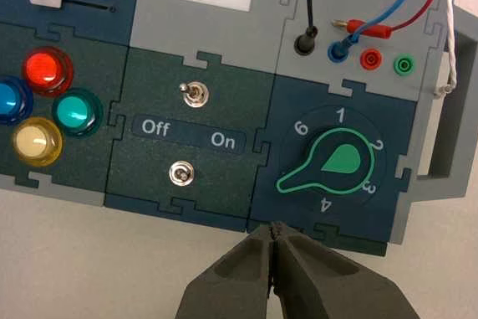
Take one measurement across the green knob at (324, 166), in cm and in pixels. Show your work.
Real span ≈ 3.7 cm
Edges: (324, 190), (325, 132)
Span in the image = √((325 − 324)² + (190 − 132)²) = 58 px
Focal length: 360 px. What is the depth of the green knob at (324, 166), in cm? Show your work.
Distance = focal length × real span ÷ span in the image = 360 × 3.7 ÷ 58 = 23.0 cm
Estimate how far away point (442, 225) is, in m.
0.336
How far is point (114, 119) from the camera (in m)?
0.235
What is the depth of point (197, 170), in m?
0.237
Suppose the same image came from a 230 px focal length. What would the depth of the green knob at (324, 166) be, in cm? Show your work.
Distance = focal length × real span ÷ span in the image = 230 × 3.7 ÷ 58 = 14.7 cm
